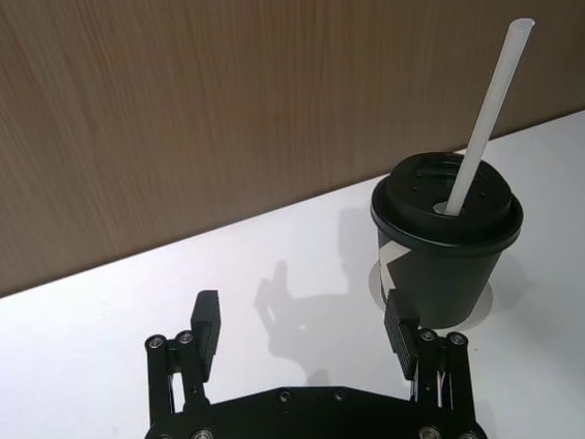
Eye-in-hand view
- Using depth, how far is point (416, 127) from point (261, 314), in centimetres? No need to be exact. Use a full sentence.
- In the real scene, point (416, 127) and point (261, 314) are separated by 29 centimetres, point to point.
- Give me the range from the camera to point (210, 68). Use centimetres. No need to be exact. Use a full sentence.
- The depth at point (210, 68) is 33 centimetres.
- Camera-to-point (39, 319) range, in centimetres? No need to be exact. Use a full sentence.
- The distance from the camera to point (39, 319) is 32 centimetres.
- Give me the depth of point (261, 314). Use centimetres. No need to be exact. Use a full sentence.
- Judging by eye, point (261, 314) is 31 centimetres from the camera.
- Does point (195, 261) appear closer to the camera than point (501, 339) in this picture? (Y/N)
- N
